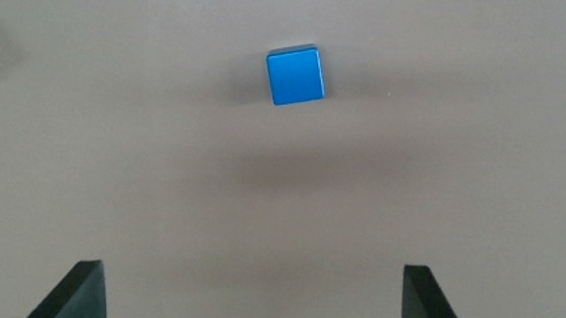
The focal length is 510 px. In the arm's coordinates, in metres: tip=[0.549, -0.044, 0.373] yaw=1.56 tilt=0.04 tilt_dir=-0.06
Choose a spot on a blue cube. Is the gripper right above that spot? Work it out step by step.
Blue cube: pixel (295, 75)
Where the gripper would land: (277, 99)
Error right in the image ≈ 0.017 m
Error up in the image ≈ 0.023 m
Image right, in the arm's axes = (cos(yaw), sin(yaw)) = (cos(1.56), sin(1.56)) = (0.011, 1.000)
Image up, in the arm's axes = (-sin(yaw), cos(yaw)) = (-1.000, 0.011)
Move = error right × image right + error up × image up = 0.017 × (0.011, 1.000) + 0.023 × (-1.000, 0.011) = (-0.023, 0.017) m
New position = tip + move = (0.549, -0.044) + (-0.023, 0.017) = (0.526, -0.027) m
Distance to move = √((-0.023)² + 0.017²) = 0.029 m
Lined up (within 0.02 m)? 0.029 ≥ 0.02, so no
